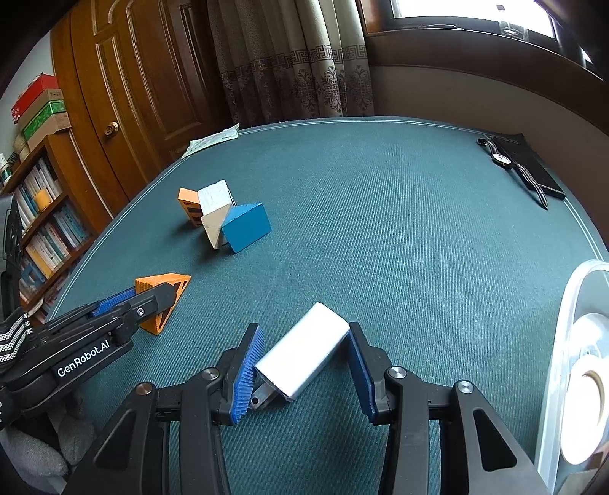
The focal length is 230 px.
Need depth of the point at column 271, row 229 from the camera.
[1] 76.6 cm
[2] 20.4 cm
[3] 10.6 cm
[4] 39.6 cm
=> [2] 20.4 cm
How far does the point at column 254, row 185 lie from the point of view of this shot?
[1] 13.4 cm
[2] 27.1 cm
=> [2] 27.1 cm
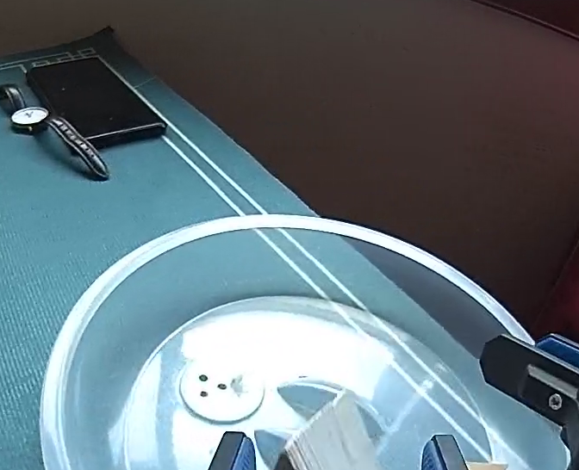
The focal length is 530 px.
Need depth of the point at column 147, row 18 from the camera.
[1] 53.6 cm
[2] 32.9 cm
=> [1] 53.6 cm
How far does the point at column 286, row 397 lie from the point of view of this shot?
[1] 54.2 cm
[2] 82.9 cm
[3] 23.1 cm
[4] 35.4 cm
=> [3] 23.1 cm
